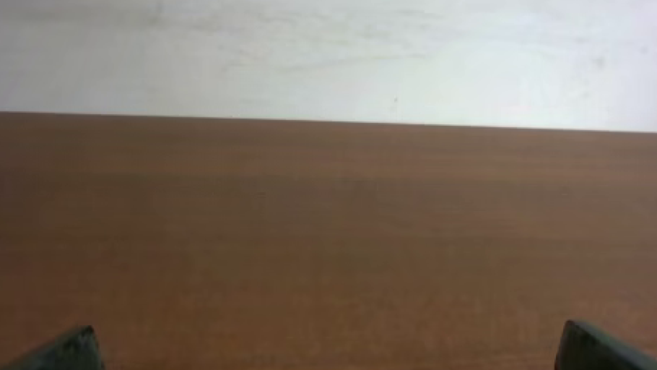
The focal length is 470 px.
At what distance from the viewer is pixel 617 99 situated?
63.9cm

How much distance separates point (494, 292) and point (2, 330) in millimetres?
346

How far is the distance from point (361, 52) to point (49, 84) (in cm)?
38.9

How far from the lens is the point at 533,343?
0.322 metres

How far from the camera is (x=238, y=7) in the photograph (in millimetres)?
549

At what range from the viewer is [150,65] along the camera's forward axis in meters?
0.577

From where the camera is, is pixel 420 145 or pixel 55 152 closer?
pixel 55 152

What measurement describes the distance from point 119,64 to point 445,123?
427 mm

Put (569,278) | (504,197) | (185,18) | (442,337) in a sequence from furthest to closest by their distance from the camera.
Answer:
(185,18)
(504,197)
(569,278)
(442,337)

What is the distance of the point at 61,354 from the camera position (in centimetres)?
8.2

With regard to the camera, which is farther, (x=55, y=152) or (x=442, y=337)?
(x=55, y=152)

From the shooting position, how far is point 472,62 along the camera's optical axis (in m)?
0.600

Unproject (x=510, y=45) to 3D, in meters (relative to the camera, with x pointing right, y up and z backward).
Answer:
(0.232, 0.178, -0.592)

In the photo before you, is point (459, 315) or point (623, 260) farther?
point (623, 260)

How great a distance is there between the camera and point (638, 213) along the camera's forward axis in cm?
47.7

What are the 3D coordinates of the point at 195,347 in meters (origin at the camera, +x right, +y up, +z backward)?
(-0.085, -0.105, -0.303)

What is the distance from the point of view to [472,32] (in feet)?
1.904

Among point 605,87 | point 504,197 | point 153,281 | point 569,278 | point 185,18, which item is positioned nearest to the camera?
point 153,281

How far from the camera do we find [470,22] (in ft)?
1.883

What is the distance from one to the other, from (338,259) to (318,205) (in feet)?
0.262

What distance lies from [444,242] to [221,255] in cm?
19.3

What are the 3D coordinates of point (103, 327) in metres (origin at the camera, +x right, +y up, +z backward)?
(-0.149, -0.094, -0.312)

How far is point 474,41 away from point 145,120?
0.427 metres
